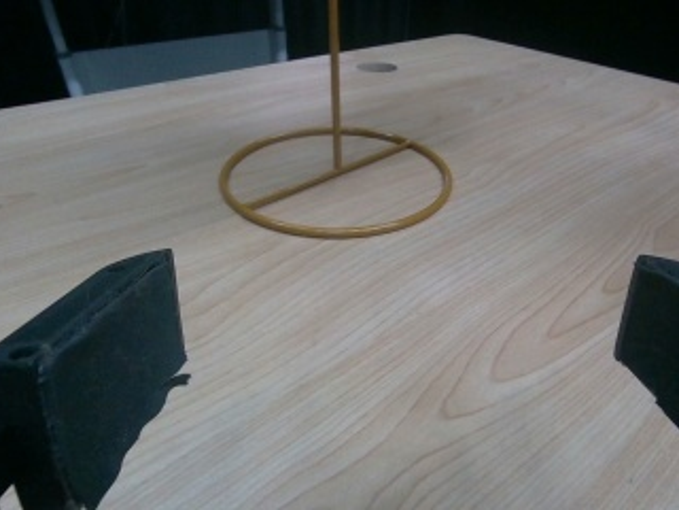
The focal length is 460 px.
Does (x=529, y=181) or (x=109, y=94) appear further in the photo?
(x=109, y=94)

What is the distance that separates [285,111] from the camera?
1.432 feet

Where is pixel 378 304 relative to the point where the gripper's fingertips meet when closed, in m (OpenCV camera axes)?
(0.005, 0.016, 0.105)

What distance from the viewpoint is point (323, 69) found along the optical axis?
1.824ft

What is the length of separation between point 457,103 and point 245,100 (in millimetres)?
211

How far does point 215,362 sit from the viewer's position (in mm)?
191

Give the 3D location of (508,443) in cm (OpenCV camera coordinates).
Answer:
(5.9, 6.6, 15.9)

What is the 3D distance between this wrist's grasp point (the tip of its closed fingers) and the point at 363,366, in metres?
0.084

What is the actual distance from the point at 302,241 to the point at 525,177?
6.84 inches

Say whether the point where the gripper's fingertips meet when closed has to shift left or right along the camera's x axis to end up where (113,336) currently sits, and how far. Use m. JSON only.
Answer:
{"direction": "left", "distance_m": 0.047}

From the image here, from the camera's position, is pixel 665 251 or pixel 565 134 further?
pixel 565 134

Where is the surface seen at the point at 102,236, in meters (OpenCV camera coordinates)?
(-0.134, -0.010, 0.266)

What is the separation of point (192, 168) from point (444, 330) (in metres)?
0.224

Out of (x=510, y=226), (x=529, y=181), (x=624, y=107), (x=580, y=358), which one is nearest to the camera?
(x=580, y=358)

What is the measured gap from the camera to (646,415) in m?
0.167

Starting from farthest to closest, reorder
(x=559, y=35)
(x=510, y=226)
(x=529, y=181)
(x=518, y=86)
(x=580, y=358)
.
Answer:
(x=559, y=35), (x=518, y=86), (x=529, y=181), (x=510, y=226), (x=580, y=358)

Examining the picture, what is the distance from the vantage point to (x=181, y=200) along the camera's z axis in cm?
30.0

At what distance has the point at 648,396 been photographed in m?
0.174

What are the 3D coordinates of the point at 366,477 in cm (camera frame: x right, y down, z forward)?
(0.9, 7.3, 15.1)

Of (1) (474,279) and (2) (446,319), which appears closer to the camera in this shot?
(2) (446,319)

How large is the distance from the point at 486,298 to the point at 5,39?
1.651m

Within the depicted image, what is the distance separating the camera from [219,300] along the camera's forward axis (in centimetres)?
22.2

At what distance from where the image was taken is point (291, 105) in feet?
1.481

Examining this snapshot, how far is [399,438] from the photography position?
162mm

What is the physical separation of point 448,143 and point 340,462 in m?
0.287

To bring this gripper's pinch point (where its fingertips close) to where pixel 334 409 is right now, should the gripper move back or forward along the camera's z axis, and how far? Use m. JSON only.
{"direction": "forward", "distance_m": 0.059}

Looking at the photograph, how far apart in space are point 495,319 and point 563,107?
0.337 metres
